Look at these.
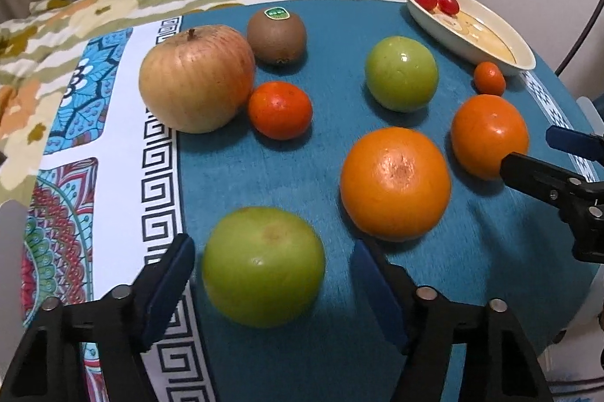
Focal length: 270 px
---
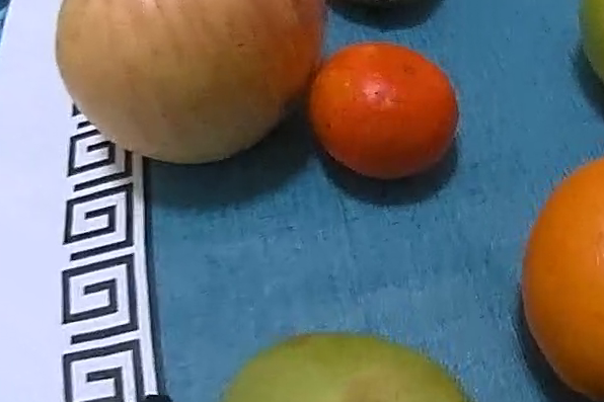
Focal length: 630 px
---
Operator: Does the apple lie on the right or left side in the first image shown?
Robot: left
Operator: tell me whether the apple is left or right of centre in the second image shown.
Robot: left
